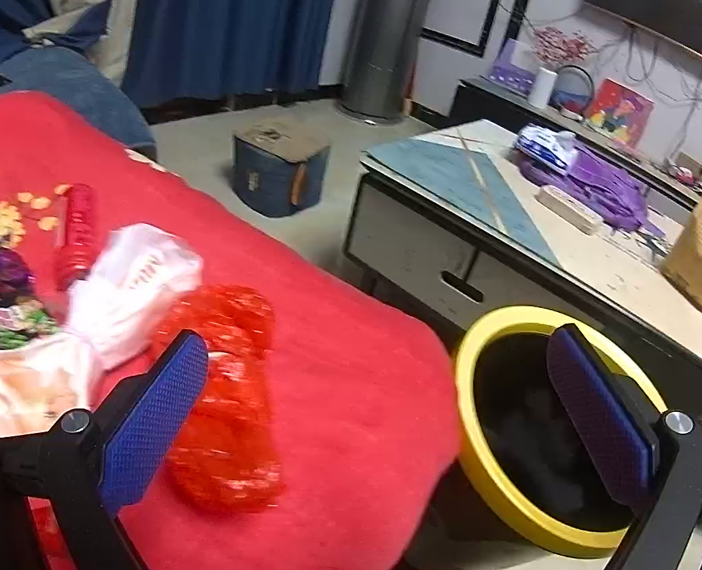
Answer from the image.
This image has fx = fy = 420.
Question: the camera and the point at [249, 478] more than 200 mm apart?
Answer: no

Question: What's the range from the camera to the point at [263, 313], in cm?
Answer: roughly 21.4 cm

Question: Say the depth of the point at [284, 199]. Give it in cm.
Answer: roughly 134.8 cm

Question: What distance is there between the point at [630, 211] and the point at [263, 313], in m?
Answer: roughly 1.010 m

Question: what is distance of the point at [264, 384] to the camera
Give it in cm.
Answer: roughly 20.1 cm

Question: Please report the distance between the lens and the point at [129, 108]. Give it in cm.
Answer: roughly 83.8 cm

